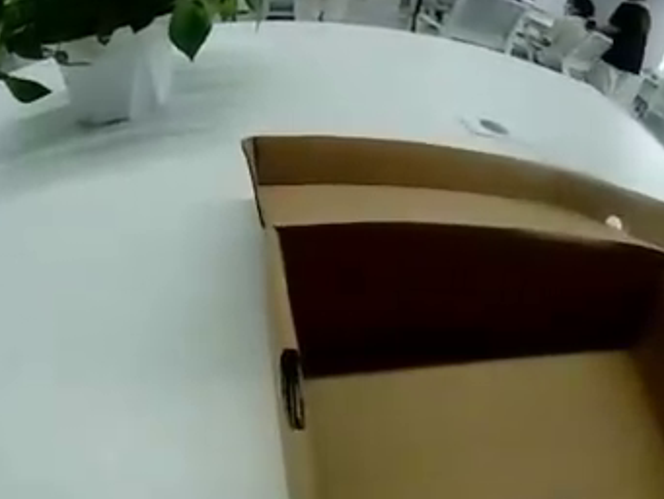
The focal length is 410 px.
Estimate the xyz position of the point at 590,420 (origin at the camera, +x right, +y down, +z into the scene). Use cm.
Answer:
(17.6, 10.0, 21.7)

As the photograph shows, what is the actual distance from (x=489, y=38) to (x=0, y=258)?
259.7cm

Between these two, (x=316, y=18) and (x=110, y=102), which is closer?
(x=110, y=102)

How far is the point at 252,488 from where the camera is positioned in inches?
6.84

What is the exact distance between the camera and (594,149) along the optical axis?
23.13 inches

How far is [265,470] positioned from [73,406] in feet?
0.403

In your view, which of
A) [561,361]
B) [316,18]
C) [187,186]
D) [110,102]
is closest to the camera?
[561,361]

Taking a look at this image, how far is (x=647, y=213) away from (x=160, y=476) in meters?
0.394

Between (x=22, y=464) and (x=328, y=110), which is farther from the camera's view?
(x=328, y=110)

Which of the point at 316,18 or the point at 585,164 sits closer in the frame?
the point at 585,164

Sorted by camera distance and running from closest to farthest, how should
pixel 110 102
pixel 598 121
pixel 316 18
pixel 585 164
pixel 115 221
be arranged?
pixel 115 221, pixel 110 102, pixel 585 164, pixel 598 121, pixel 316 18

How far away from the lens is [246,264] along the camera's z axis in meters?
0.284

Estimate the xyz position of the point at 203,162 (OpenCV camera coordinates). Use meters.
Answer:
(-0.120, -0.089, 0.378)

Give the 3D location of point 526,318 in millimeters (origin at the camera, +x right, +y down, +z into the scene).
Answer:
(127, 39, 244)

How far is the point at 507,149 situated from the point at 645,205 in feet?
0.766

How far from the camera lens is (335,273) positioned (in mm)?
197

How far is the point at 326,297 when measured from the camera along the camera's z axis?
0.205 meters

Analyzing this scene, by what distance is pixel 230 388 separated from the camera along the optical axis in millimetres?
213

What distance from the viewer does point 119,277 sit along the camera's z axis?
0.266 metres

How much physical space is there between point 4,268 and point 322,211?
268mm

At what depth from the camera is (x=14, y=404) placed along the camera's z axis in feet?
0.612

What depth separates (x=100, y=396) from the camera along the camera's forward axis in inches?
7.85

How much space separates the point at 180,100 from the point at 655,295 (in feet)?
1.812
